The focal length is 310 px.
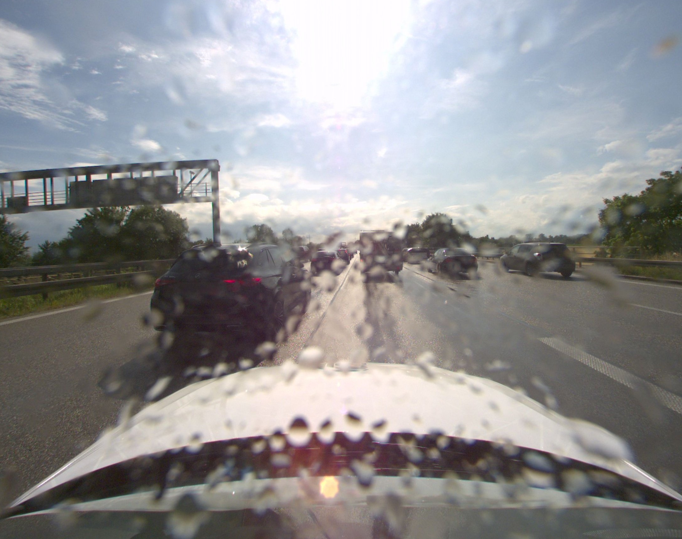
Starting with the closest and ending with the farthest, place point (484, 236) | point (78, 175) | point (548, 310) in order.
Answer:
point (548, 310), point (78, 175), point (484, 236)

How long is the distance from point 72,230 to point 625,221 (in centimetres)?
5748

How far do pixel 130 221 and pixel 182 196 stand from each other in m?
27.1

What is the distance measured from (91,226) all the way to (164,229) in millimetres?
9454

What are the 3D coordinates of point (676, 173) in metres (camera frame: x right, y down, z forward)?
(21.31, -6.02, 19.30)

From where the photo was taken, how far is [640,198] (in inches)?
841

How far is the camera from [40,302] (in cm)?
857

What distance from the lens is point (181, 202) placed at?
70.1 feet

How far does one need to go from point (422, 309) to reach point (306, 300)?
2.87 metres

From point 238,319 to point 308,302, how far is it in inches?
155

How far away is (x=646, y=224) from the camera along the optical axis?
777 inches

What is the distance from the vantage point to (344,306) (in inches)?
318

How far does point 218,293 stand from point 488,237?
63.5m

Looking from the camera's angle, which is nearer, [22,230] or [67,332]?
[67,332]

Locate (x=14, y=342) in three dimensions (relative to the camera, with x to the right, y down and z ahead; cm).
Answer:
(-569, 124, 537)

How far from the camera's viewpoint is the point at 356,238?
50.7 ft

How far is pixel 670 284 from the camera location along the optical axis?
11.0m

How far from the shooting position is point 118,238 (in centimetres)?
4160

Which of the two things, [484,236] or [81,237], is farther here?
[484,236]

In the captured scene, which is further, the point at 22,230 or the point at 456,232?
the point at 456,232

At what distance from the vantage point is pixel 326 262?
17.6 meters

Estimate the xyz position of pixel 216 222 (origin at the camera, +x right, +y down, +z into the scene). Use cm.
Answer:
(-885, -334, 2136)

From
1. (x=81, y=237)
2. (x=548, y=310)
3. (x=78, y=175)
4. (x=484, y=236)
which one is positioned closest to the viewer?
(x=548, y=310)
